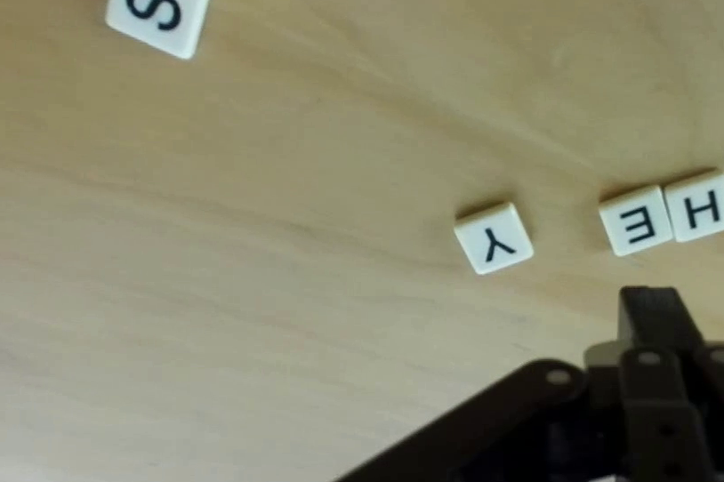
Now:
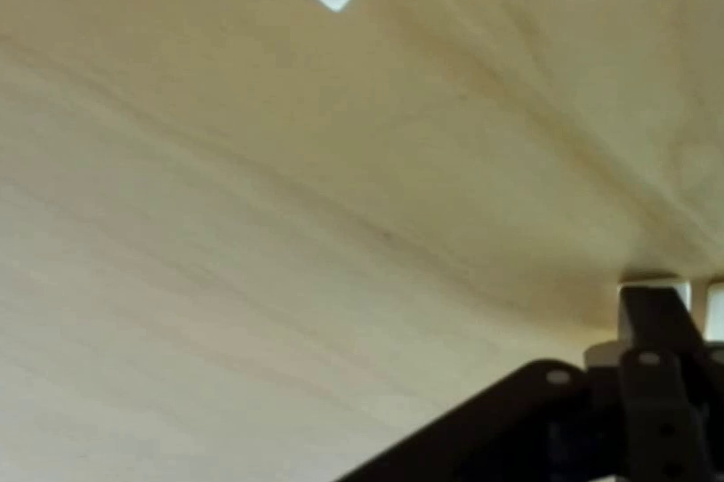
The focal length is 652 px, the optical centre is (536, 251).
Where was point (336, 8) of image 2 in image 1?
[186, 56]
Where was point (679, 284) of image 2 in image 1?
[569, 210]
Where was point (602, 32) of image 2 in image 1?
[406, 12]
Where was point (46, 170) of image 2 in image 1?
[35, 241]
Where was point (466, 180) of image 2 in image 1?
[350, 167]
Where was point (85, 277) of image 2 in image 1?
[96, 319]
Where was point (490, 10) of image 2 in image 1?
[307, 21]
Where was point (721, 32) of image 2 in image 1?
out of view
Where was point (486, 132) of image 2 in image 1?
[349, 122]
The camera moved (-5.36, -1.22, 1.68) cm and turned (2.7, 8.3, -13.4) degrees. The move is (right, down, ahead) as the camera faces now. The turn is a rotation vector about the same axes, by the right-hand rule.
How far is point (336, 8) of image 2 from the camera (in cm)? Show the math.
Match in image 1: (186, 56)
Lens distortion: small
Without the rotation = (186, 56) rotated by (-2.7, -8.3, 13.4) degrees = (119, -19)
Disparity in x = 119 - 336 = -217 px
Pixels from centre = 119 - 536 = -417 px
Depth = (focal length × move right - pixels from centre × move ahead) / disparity = (652 × (-5.36) - (-417) × 1.68) / (-217) = (-3494.72 - (-700.56)) / (-217) = -2794.16 / (-217) = 12.9 cm
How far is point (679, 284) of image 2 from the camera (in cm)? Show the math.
Match in image 1: (569, 210)
Lens distortion: small
Without the rotation = (569, 210) rotated by (-2.7, -8.3, 13.4) degrees = (480, 238)
Disparity in x = 480 - 679 = -199 px
Pixels from centre = 480 - 536 = -56 px
Depth = (focal length × move right - pixels from centre × move ahead) / disparity = (652 × (-5.36) - (-56) × 1.68) / (-199) = (-3494.72 - (-94.08)) / (-199) = -3400.64 / (-199) = 17.1 cm
